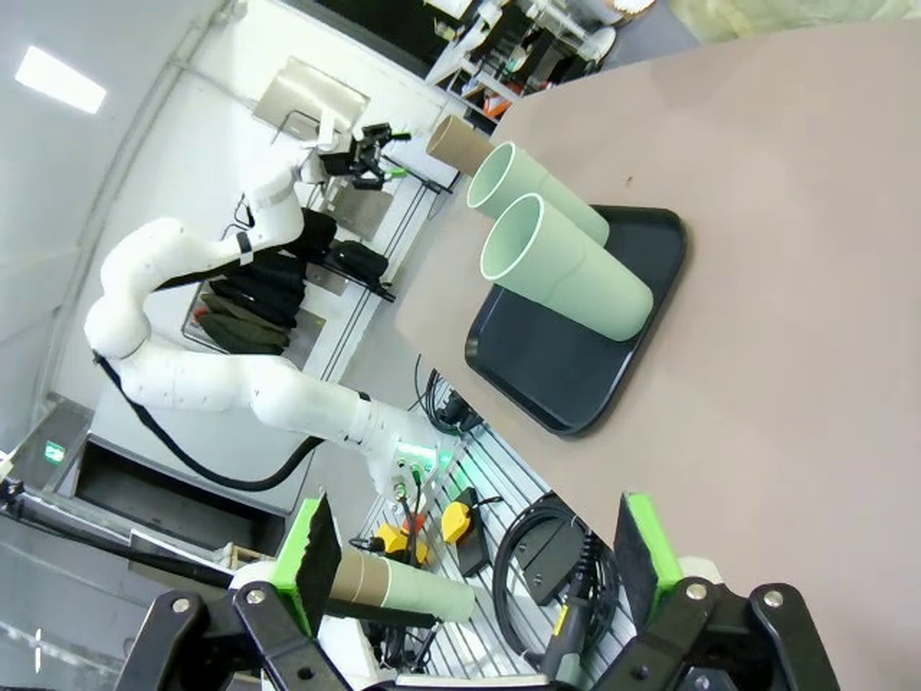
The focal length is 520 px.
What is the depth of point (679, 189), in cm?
52.2
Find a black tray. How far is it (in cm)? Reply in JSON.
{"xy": [557, 367], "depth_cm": 58.7}
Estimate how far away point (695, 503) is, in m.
0.369
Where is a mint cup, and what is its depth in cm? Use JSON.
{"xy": [536, 255], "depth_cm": 41.8}
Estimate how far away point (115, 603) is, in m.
2.833
